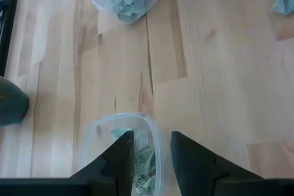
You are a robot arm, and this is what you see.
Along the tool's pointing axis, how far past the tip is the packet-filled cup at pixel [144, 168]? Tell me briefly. 6.0cm or so.
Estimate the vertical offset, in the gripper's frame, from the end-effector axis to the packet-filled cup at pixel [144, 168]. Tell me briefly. Shift 6.8cm down to line up.
